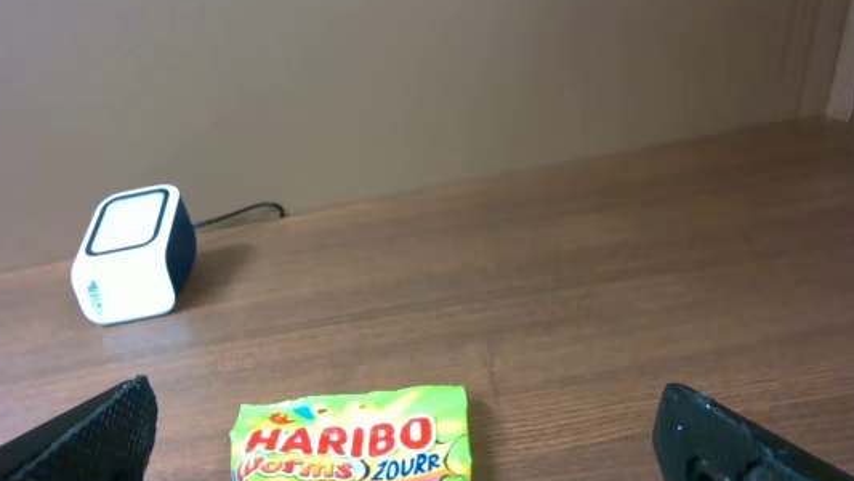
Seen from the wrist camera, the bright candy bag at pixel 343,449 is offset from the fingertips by 34 millimeters to the left.
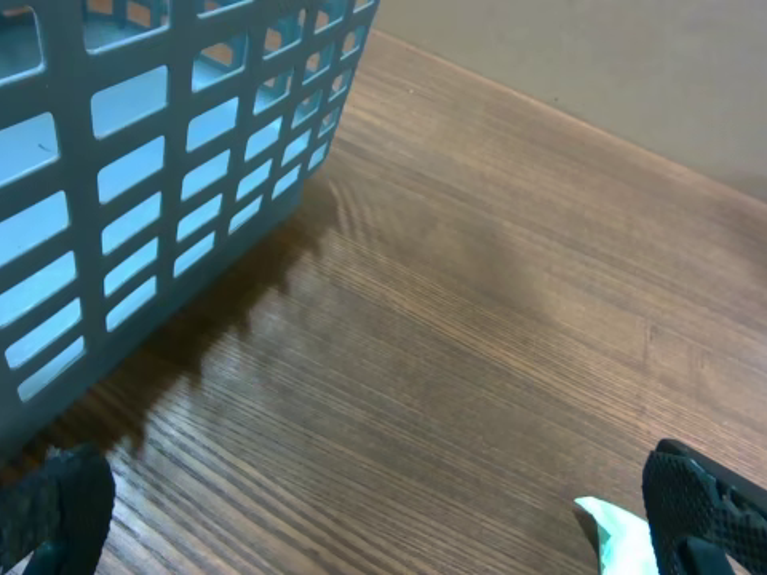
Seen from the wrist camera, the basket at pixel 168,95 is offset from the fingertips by 60 millimeters to the left.
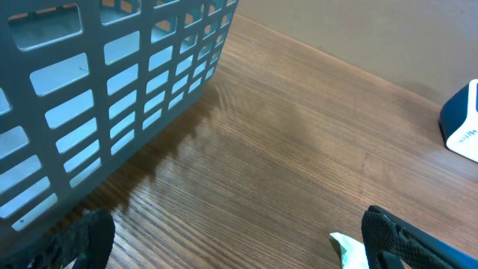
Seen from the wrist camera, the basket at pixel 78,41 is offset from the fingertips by 72 millimeters to the left.
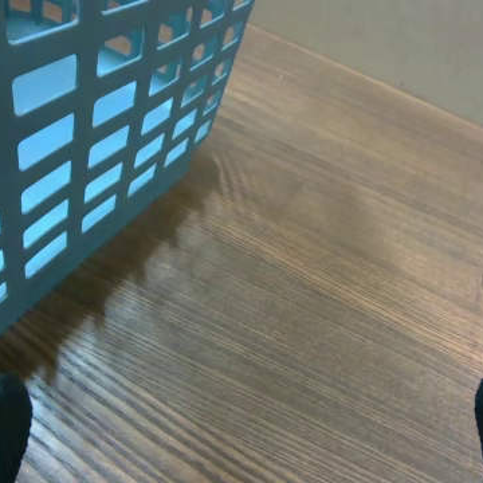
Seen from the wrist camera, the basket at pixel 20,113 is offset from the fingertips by 72 millimeters to the left.
